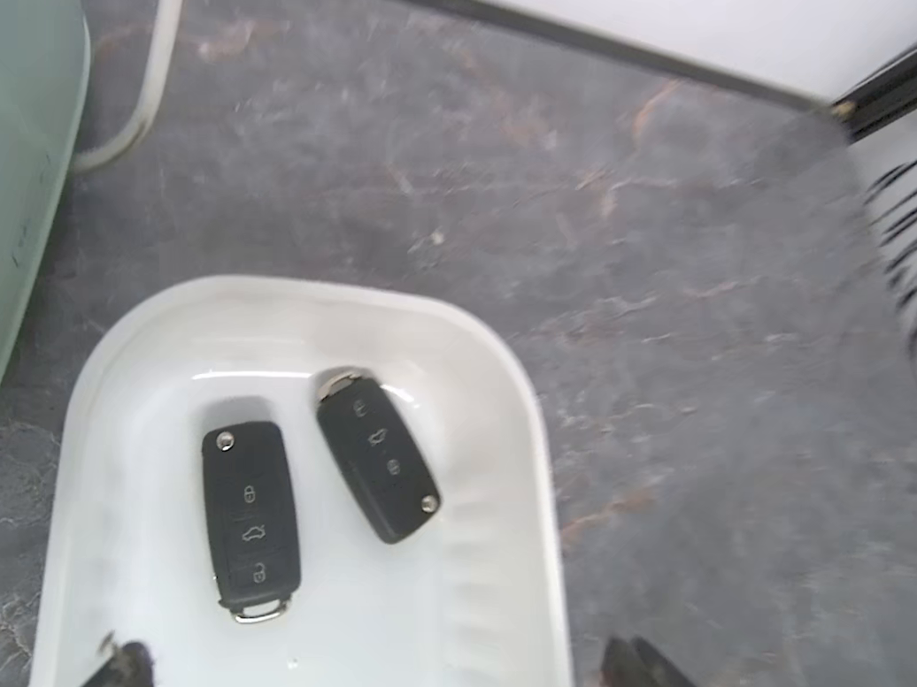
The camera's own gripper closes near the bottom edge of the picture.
If I wanted my jaws lined up with the storage box @ (501, 492), how far would I slide sideways? No need to be exact.
About 50mm right, I think.
What depth does the camera see the storage box @ (501, 492) at? No need to be exact.
I'd estimate 242mm.
